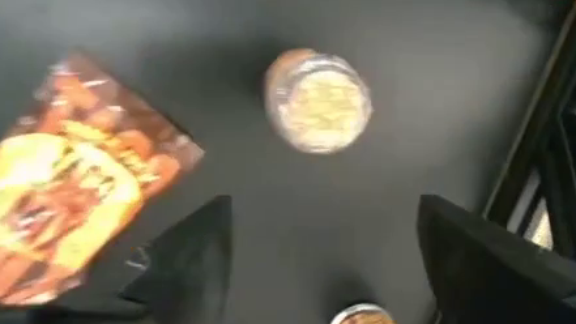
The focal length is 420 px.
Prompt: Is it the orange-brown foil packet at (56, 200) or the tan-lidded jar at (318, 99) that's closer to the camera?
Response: the tan-lidded jar

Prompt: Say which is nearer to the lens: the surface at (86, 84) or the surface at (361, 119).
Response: the surface at (361, 119)

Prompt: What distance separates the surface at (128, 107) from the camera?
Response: roughly 212 mm

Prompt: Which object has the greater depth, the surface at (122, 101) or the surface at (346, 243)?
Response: the surface at (346, 243)

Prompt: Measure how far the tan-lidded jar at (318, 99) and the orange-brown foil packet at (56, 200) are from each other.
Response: roughly 147 mm

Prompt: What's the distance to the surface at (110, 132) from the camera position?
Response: roughly 213 mm

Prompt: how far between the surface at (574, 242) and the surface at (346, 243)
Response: roughly 119 mm

